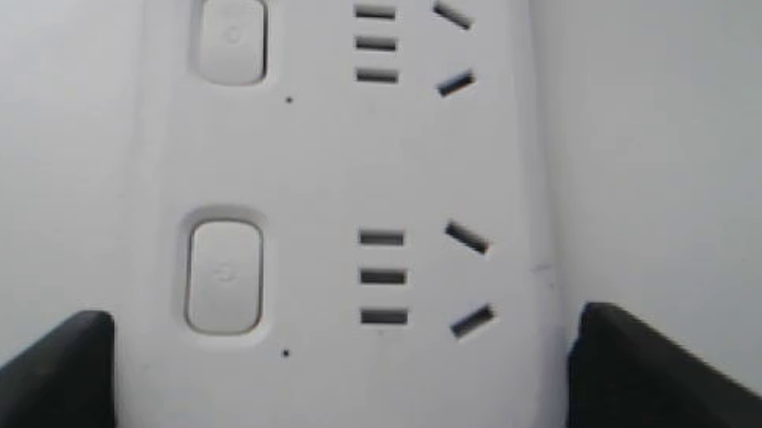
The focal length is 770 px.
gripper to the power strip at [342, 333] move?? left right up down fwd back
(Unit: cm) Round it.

0 centimetres to the left, 1 centimetre up and 0 centimetres forward

